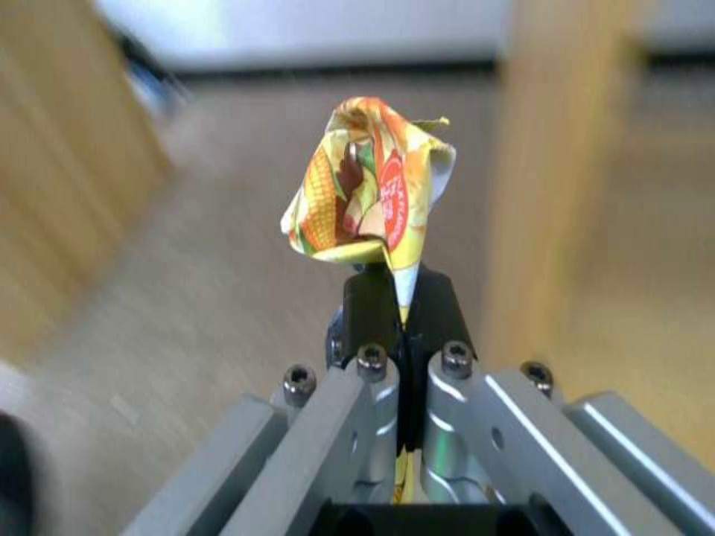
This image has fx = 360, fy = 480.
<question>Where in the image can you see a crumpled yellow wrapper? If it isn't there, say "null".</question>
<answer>x=369, y=187</answer>
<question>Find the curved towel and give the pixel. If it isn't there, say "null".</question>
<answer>null</answer>
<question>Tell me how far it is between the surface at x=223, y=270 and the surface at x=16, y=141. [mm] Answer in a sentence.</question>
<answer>distance from the surface at x=223, y=270 to the surface at x=16, y=141 is roughly 313 millimetres</answer>
